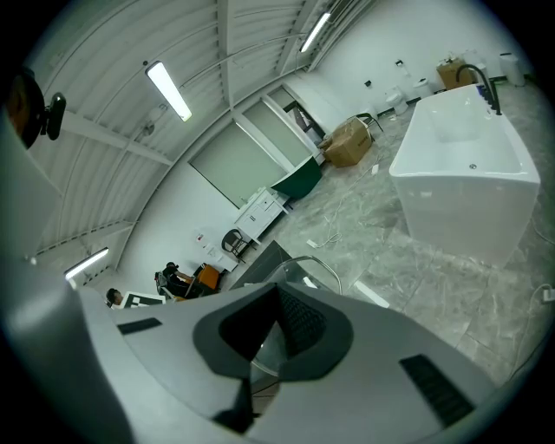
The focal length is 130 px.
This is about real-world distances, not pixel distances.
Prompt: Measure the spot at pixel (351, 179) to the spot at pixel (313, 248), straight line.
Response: 1.33 m

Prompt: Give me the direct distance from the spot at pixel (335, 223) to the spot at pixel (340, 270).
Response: 0.66 m

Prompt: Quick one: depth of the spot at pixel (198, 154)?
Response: 2.78 m

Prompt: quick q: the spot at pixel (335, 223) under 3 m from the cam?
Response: yes

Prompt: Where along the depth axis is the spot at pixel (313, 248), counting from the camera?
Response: 1.55 m

